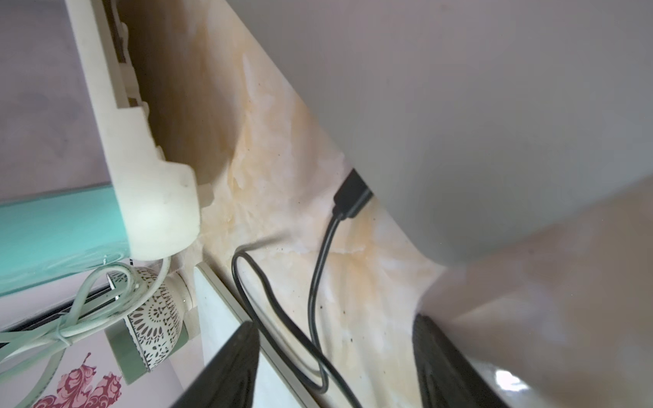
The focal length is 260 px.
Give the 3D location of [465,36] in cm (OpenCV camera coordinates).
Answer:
(3.3, -3.7, 5.7)

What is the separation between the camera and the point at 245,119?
137 mm

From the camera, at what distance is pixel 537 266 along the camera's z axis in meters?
0.068

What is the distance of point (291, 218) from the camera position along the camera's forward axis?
137 millimetres

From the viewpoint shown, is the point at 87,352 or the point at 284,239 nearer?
the point at 284,239

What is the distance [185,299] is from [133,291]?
0.252 feet

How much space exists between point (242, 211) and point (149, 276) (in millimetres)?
185

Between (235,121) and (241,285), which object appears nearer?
(235,121)

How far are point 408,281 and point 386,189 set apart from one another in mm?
36

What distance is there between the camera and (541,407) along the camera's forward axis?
0.080 metres

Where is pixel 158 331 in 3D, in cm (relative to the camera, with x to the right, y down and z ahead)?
(-17.8, 12.6, 29.0)

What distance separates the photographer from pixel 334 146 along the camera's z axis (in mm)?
101

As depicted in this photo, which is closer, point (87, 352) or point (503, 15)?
point (503, 15)

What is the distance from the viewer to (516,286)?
73mm

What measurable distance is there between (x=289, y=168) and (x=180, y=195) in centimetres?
4.7

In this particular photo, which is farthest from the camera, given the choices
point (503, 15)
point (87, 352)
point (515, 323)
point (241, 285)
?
point (87, 352)

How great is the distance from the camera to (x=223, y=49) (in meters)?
0.132

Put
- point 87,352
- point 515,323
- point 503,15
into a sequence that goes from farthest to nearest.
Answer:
1. point 87,352
2. point 515,323
3. point 503,15

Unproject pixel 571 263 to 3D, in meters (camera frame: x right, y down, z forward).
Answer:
(0.061, 0.014, 0.063)

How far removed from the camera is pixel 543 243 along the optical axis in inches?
2.58

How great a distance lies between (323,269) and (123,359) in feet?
1.254

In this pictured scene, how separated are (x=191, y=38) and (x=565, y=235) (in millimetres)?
189

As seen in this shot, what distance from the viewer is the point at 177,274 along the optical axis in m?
0.342
